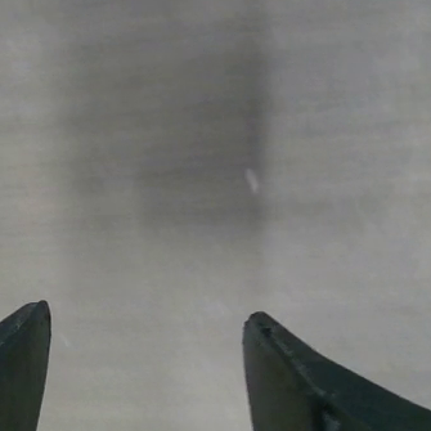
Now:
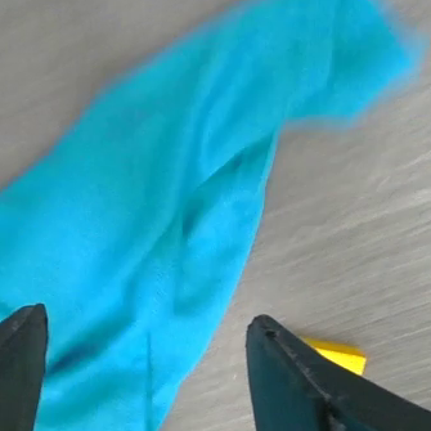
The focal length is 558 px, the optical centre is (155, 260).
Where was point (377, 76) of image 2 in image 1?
out of view
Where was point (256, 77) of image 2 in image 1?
out of view
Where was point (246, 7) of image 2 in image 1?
out of view
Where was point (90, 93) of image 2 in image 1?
out of view
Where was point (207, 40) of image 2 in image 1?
out of view
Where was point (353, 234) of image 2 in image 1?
out of view
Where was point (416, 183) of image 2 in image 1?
out of view
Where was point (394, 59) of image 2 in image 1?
out of view
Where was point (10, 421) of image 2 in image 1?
on the gripper
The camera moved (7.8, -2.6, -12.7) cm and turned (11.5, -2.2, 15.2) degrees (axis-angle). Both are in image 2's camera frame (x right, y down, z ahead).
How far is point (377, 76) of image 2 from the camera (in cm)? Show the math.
Match in image 1: out of view, so can't triangulate
Estimated depth ≈ 25.1 cm
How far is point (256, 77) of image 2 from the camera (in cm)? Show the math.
Match in image 1: out of view, so can't triangulate
Estimated depth ≈ 25.1 cm
